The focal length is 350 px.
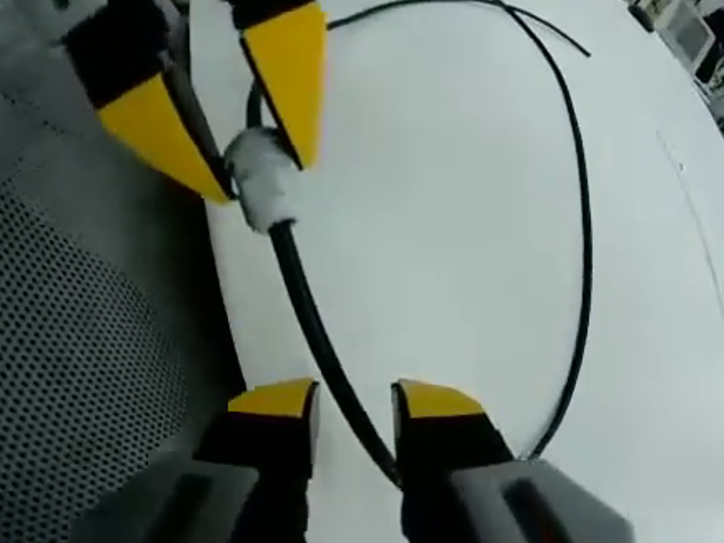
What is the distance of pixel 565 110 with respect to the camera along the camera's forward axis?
288mm

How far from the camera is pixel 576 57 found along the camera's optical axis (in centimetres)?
33.3

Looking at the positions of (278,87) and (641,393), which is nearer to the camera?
(278,87)

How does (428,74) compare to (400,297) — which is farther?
(428,74)

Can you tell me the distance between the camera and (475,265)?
217 millimetres

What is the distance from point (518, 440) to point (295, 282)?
0.188m

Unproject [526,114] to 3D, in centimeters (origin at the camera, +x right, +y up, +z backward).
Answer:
(15.0, 13.8, -26.9)

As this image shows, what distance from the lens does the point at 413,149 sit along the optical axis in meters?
0.228

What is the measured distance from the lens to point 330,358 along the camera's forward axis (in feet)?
0.331

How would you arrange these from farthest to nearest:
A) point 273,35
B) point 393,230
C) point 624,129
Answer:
point 624,129 → point 393,230 → point 273,35

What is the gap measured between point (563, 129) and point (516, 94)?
58 millimetres

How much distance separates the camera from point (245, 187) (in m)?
0.096

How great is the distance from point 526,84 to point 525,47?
0.072m

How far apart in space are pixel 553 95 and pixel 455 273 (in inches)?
9.44

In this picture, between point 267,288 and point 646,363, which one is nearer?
point 267,288

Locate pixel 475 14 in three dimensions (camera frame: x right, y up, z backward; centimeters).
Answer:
(12.8, 28.0, -29.8)

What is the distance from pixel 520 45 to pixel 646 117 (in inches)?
9.85

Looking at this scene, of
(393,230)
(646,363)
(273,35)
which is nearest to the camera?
(273,35)

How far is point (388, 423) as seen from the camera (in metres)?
0.181

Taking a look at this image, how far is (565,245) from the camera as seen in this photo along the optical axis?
241 mm

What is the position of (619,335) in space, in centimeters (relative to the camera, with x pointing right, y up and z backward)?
(21.5, -6.1, -23.5)

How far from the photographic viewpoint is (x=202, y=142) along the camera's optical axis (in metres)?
0.085

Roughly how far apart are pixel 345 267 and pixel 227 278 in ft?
0.216
